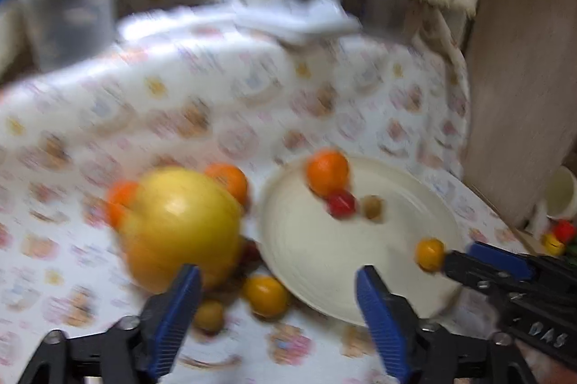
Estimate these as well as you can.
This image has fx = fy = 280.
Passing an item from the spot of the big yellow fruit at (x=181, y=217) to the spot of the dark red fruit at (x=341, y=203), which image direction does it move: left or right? right
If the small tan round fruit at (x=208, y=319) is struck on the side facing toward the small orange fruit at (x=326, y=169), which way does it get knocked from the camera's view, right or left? left
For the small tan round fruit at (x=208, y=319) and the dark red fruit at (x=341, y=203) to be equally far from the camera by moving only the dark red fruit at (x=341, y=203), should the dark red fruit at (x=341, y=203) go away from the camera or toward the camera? toward the camera
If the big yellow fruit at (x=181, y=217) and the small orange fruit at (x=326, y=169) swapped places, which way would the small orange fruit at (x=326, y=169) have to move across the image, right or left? left
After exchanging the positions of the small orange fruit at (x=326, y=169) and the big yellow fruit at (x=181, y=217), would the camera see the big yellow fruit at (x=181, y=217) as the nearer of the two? no
